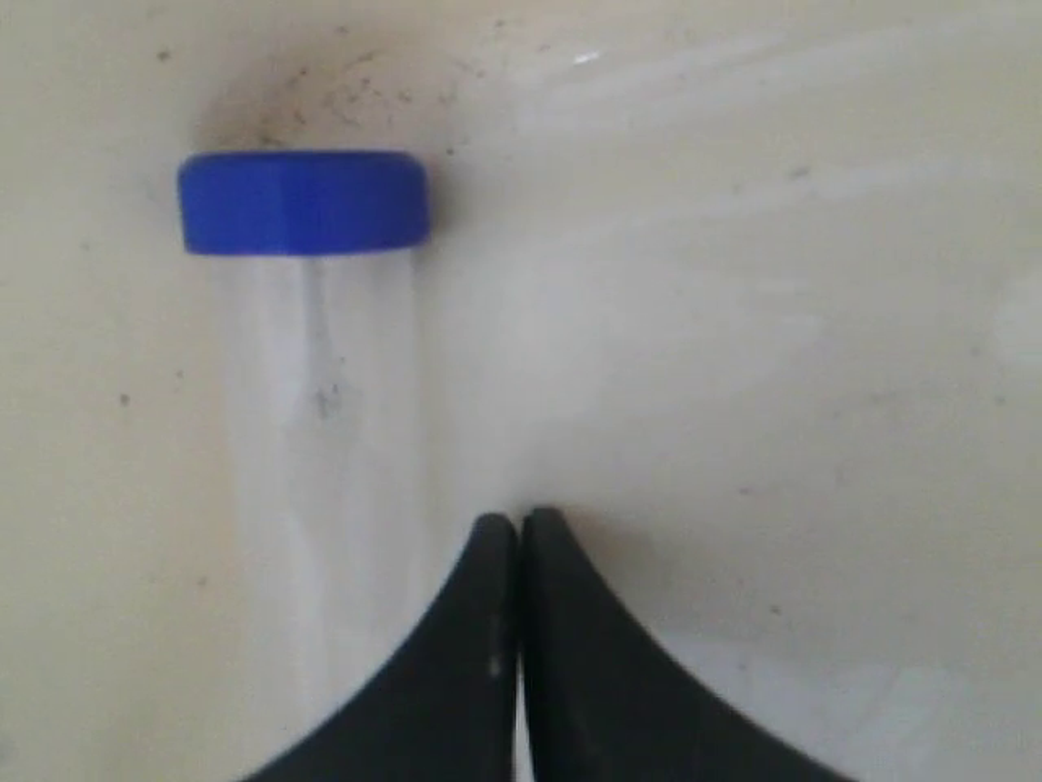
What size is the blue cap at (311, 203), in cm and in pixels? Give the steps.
Physical size ≈ 3.1 cm
Endpoints: (181, 203), (427, 203)
Size in the image = 427 - 181 = 246 px
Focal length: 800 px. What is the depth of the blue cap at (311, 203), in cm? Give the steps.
Depth = focal length × physical size / size in the image = 800 × 3.1 / 246 = 10.1 cm
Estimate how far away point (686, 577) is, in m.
0.112
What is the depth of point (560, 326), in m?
0.113
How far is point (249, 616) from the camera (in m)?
0.137
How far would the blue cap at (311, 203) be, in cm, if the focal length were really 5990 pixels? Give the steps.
Depth = focal length × physical size / size in the image = 5990 × 3.1 / 246 = 75.5 cm
